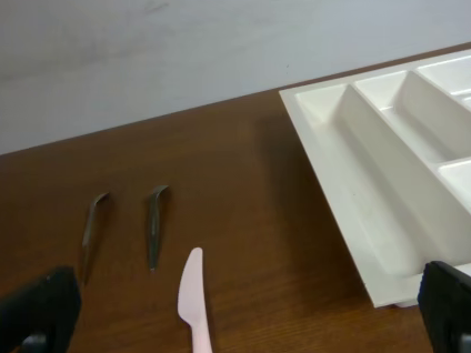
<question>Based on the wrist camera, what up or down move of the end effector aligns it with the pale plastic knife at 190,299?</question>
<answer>Jog 16.1 cm down.</answer>
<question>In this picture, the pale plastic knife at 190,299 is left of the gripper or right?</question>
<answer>For the pale plastic knife at 190,299, it's left.</answer>
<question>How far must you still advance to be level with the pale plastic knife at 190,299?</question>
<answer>About 14.0 cm.</answer>
